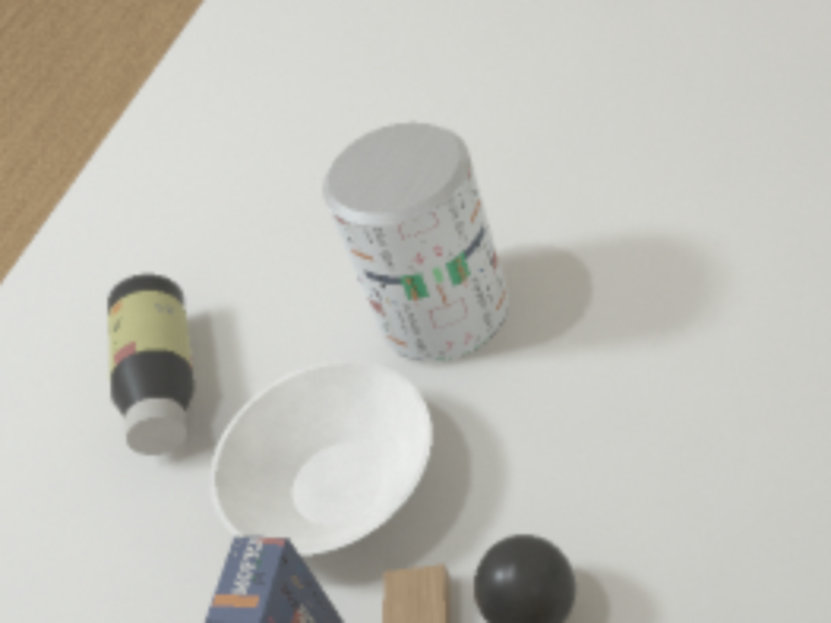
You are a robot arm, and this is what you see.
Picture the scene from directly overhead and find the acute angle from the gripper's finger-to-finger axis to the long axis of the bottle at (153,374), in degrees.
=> 75
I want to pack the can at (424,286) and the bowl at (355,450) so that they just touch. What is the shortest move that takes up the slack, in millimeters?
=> 25
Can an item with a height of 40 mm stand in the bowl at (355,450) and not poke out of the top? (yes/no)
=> no
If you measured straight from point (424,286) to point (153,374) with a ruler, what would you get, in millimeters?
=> 153
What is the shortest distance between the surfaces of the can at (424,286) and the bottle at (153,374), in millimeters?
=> 103
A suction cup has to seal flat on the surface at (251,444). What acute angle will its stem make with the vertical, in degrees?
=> 45
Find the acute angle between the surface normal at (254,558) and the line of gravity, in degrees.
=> 0
